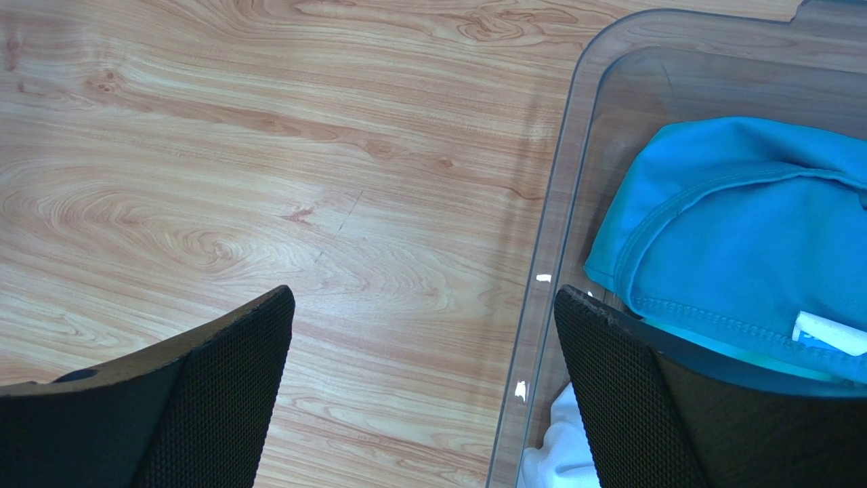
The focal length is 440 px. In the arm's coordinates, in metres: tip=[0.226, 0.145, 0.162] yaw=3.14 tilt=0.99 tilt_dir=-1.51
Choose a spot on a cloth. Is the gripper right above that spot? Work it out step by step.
Cloth: pixel (727, 251)
Where the gripper would land: (452, 289)
Error right in the image ≈ 0.146 m
Error up in the image ≈ 0.018 m
Image right, in the arm's axes = (cos(yaw), sin(yaw)) = (cos(3.14), sin(3.14)) = (-1.000, 0.002)
Image up, in the arm's axes = (-sin(yaw), cos(yaw)) = (-0.002, -1.000)
Move = error right × image right + error up × image up = 0.146 × (-1.000, 0.002) + 0.018 × (-0.002, -1.000) = (-0.146, -0.018) m
New position = tip + move = (0.226, 0.145) + (-0.146, -0.018) = (0.080, 0.127) m
Distance to move = √((-0.146)² + (-0.018)²) = 0.147 m
Lined up (within 0.02 m)? 0.147 ≥ 0.02, so no
